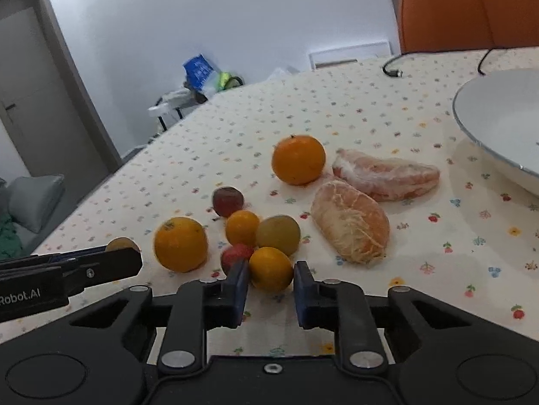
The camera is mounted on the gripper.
**Question:** Would you mind estimating how wide the small orange round fruit located at (298, 159) is?
**Answer:** 0.043 m

**Question:** Which is farther out, the dull yellow-green fruit located at (279, 232) or the small orange round fruit located at (298, 159)?
**Answer:** the small orange round fruit

